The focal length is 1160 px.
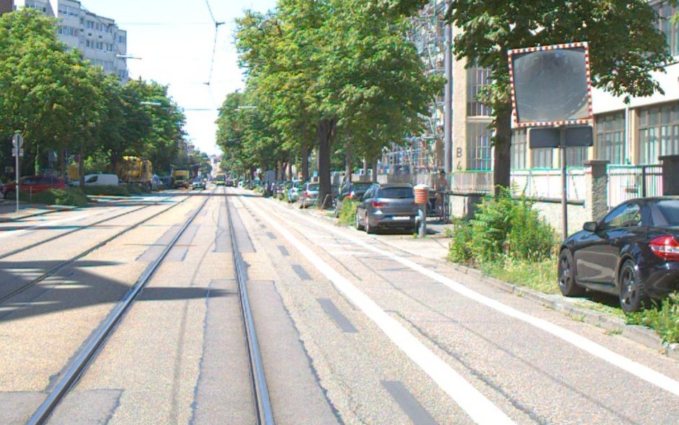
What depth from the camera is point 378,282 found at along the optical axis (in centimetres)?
1757

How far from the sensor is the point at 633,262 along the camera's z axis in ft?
43.5

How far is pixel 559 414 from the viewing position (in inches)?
311

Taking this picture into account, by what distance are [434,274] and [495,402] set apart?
11.0 meters

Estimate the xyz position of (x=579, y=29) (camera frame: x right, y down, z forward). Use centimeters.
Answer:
(425, -310, 2082)

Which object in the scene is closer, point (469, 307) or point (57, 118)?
point (469, 307)

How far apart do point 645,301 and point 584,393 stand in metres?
3.32

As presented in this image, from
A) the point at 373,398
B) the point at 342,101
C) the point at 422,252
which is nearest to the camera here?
the point at 373,398

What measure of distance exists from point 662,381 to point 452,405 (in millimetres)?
2214

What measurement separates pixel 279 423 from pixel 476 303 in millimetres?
8015

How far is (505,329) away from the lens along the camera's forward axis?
12.3m

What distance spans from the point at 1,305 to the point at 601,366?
23.1ft

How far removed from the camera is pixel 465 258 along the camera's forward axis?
21253mm

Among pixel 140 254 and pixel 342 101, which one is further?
pixel 342 101

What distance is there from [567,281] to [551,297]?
0.43m

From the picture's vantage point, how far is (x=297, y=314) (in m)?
13.2

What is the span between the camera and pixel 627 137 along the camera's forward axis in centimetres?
5289

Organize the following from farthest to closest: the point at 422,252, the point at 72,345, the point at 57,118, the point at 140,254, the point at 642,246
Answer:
the point at 57,118 → the point at 422,252 → the point at 140,254 → the point at 642,246 → the point at 72,345

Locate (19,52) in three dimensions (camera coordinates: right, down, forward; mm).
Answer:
(-18686, -8927, 66310)

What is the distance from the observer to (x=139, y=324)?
39.4ft

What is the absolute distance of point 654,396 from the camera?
29.1ft

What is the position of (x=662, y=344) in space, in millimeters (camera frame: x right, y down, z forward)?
(3116, 1209, 11514)

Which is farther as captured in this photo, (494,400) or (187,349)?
(187,349)
